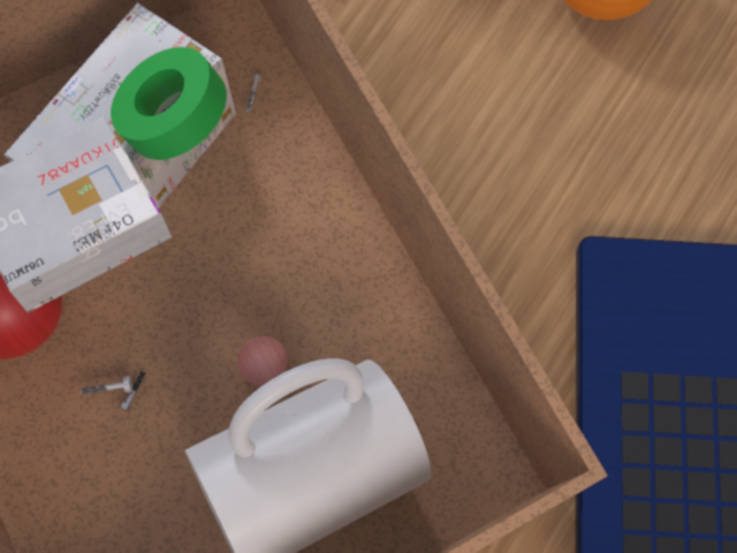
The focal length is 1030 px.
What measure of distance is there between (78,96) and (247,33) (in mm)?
142

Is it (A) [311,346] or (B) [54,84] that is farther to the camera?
(B) [54,84]

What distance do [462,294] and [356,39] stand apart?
8.69 inches

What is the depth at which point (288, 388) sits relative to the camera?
50.3 centimetres

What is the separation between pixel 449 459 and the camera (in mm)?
610

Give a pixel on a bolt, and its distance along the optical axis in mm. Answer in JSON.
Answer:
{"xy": [123, 384], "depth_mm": 607}

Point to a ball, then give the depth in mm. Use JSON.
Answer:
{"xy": [261, 360], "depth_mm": 596}

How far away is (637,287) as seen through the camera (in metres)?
0.632

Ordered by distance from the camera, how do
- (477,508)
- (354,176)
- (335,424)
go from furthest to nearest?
(354,176) > (477,508) > (335,424)

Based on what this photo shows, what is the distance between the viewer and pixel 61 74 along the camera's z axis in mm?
678

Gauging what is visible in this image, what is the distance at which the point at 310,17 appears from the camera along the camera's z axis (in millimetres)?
577

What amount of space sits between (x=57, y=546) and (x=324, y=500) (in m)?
0.179

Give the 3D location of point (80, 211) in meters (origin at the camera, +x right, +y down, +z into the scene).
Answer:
(-0.150, -0.034, 0.532)

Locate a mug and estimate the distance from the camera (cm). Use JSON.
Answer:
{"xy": [310, 456], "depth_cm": 51.9}

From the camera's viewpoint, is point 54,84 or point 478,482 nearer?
point 478,482

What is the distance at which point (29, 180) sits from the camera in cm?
54.1

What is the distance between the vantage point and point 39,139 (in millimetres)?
583

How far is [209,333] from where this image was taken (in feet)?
2.067

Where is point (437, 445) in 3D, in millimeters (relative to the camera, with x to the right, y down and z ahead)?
(41, 101, 613)

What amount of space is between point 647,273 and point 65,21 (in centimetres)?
39.3
